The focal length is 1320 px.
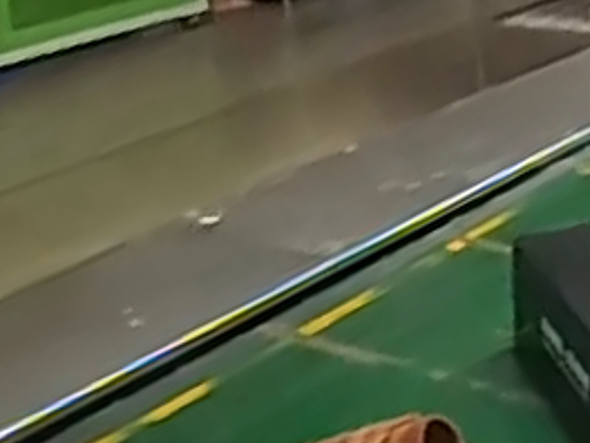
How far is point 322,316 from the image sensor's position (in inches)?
50.98

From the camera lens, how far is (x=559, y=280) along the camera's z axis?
1078mm

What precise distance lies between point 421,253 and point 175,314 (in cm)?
28.6

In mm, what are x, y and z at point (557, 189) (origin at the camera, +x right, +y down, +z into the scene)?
(336, -42, 1685)

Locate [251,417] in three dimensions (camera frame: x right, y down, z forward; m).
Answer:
(-0.038, 0.170, 1.147)

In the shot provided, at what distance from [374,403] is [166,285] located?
441 millimetres

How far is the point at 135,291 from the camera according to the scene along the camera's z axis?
150.6cm

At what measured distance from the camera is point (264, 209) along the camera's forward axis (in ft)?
4.977

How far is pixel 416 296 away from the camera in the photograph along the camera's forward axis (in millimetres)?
1274

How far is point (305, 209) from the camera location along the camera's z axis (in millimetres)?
1536

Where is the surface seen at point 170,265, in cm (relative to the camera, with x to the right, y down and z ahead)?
(-14.0, 4.9, 150.2)

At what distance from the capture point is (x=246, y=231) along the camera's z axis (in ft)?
4.942

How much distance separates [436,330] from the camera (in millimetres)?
1244

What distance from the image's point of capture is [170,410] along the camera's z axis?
116.8cm

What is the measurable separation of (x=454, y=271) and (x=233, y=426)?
11.31 inches
